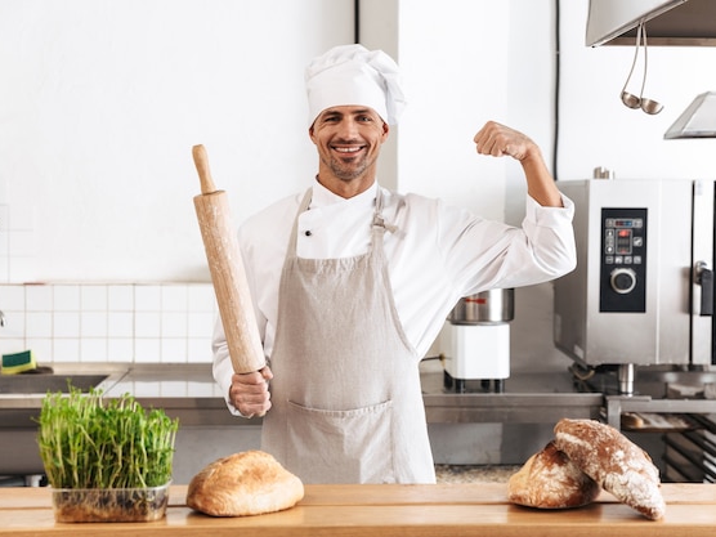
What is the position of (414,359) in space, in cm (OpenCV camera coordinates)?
(13, 21, 229)

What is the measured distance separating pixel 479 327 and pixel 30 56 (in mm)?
1927

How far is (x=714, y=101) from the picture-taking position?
3064mm

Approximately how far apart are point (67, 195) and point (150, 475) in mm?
2457

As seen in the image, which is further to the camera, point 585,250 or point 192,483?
point 585,250

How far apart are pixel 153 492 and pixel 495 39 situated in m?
2.44

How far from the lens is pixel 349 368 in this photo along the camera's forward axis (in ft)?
7.36

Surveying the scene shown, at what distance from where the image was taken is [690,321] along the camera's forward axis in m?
3.13

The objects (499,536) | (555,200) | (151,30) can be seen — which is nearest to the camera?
(499,536)

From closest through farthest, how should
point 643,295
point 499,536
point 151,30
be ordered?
point 499,536 → point 643,295 → point 151,30

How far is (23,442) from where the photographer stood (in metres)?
3.11

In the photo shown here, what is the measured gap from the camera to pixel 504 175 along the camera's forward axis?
3.52 metres

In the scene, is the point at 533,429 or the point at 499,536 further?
the point at 533,429

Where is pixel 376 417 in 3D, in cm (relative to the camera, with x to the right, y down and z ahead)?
(4, 34, 222)

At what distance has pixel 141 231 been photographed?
373cm

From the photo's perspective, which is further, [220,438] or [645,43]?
[220,438]

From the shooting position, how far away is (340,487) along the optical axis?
169 centimetres

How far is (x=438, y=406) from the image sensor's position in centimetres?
312

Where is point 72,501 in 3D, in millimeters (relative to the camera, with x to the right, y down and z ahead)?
(-411, 336, 1431)

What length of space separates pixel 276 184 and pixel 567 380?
130cm

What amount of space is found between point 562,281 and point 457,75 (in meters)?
0.82

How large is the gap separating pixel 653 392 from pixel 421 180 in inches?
43.4

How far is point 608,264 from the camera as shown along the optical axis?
3.12m
